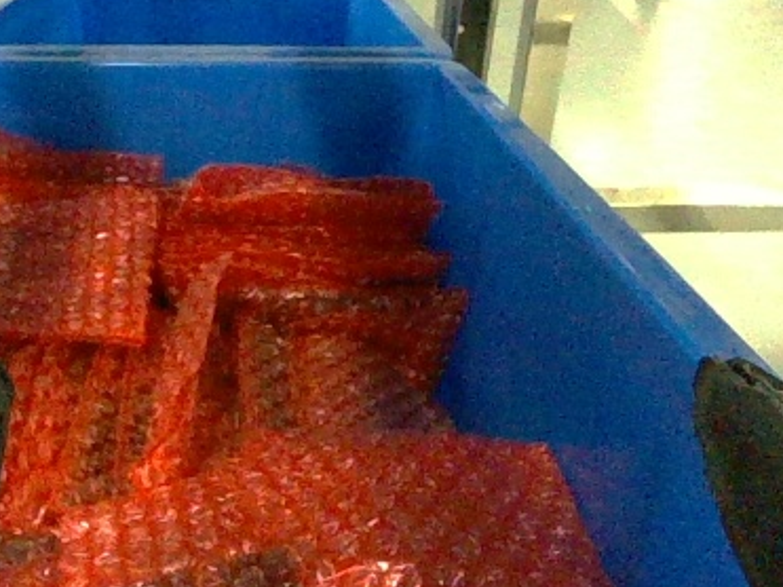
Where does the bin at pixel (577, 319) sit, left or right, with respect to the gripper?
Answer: right
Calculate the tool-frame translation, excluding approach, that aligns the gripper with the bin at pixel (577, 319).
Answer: right 9.1 centimetres, then down 10.2 centimetres
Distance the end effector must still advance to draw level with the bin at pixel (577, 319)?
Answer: 14.8 centimetres
